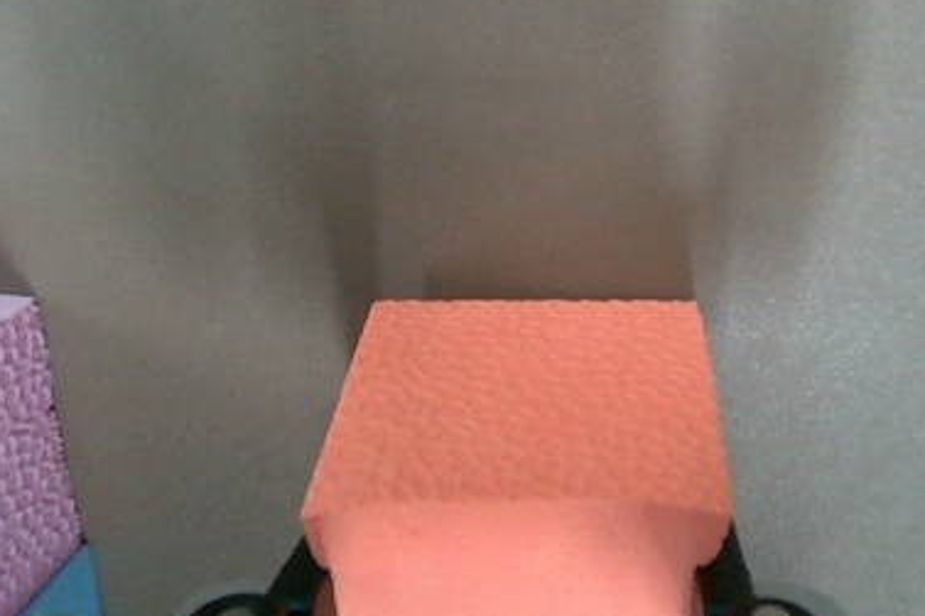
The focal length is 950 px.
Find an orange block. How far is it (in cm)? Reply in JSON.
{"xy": [518, 460], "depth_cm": 13.2}
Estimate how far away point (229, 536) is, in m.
0.205
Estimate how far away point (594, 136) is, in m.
0.171
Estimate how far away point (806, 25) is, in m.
0.162
